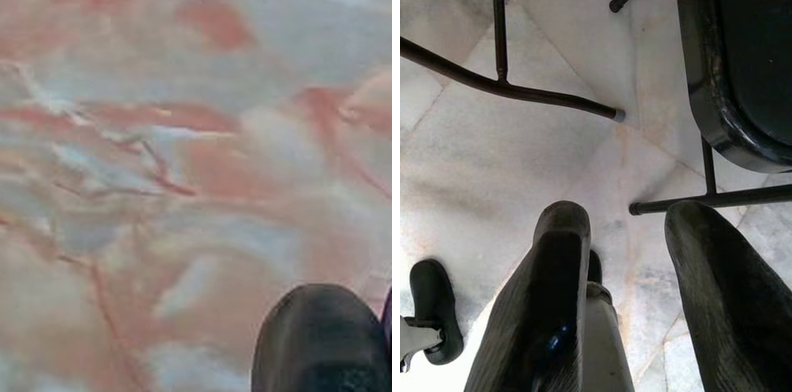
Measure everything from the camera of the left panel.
How far back from the lens is pixel (48, 225)?
The range from the camera to pixel (48, 225) is 215mm.
From the camera's viewpoint, is pixel (223, 153) closer in than pixel (212, 328)?
no
Guess how far pixel (117, 25) is from the lens.
In this image, the depth of pixel (117, 25) is roughly 258mm.
Depth of pixel (388, 46) from the viewer?
In camera coordinates, pixel (388, 46) has a depth of 252mm.
distance camera pixel (374, 149)
The z-distance from the camera to pixel (374, 149) is 228mm.
How far back from the lens is pixel (107, 96)?
Pixel (107, 96) appears at a camera distance of 240mm.
What distance is there between pixel (212, 328) and pixel (388, 46)?
Taking depth into account, pixel (212, 328) and pixel (388, 46) are 115mm apart.
